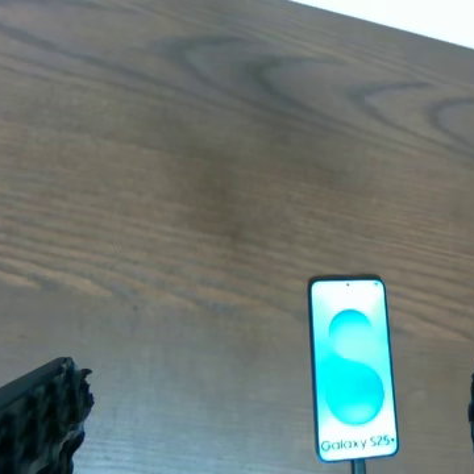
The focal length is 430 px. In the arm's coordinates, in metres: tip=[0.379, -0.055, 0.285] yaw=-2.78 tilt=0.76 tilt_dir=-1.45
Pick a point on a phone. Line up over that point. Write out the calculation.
Phone: pixel (354, 410)
Spot straight below the gripper: (206, 366)
Gap right in the image ≈ 0.132 m
Gap up in the image ≈ -0.036 m
Image right, in the arm's axes = (cos(yaw), sin(yaw)) = (cos(-2.78), sin(-2.78)) = (-0.935, -0.354)
Image up, in the arm's axes = (-sin(yaw), cos(yaw)) = (0.354, -0.935)
Move = gap right · image right + gap up · image up = 0.132 · (-0.935, -0.354) + (-0.036) · (0.354, -0.935) = (-0.136, -0.013) m
New position = tip + move = (0.379, -0.055) + (-0.136, -0.013) = (0.243, -0.068) m
Distance to move = √((-0.136)² + (-0.013)²) = 0.137 m
Lined up before the move (within 0.02 m)? 0.137 ≥ 0.02, so no
